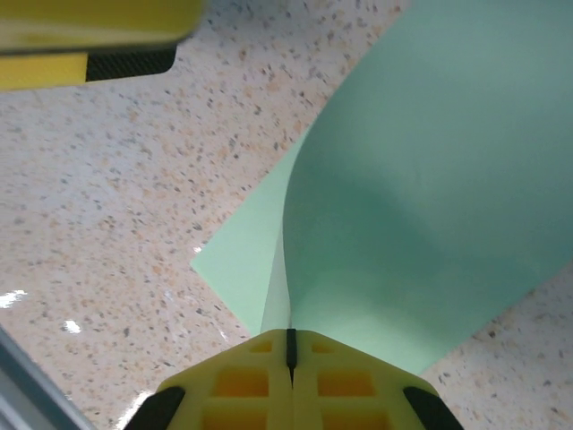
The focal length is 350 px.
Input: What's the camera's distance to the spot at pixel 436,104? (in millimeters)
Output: 123 millimeters
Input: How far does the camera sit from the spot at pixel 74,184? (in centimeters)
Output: 19.0 centimeters
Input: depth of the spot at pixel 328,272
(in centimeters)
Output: 14.1 centimeters
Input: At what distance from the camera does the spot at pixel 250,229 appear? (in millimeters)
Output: 153 millimeters
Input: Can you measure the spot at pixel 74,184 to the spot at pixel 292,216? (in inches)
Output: 5.1 inches
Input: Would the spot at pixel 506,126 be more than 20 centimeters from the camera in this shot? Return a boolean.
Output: false
